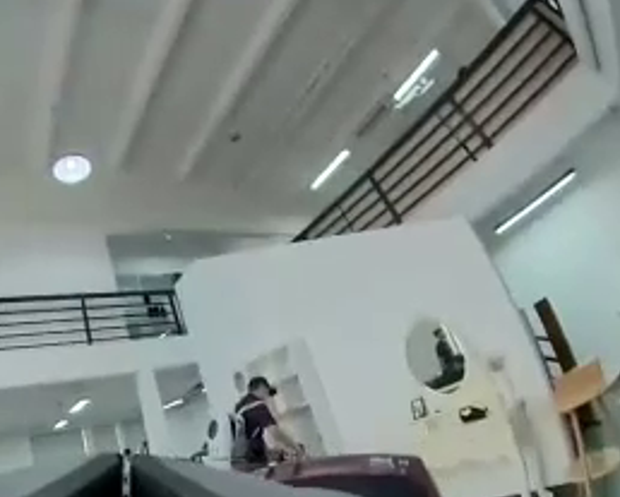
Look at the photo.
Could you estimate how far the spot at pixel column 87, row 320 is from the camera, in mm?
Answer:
About 4433 millimetres.
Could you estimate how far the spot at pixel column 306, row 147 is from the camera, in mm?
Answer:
About 8085 millimetres.
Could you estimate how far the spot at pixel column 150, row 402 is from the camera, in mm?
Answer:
About 4349 millimetres.
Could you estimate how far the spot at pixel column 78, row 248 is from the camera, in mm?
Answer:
About 4905 millimetres.
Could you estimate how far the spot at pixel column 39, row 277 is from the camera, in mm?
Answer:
About 4204 millimetres.
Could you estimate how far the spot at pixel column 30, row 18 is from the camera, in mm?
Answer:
About 3208 millimetres.
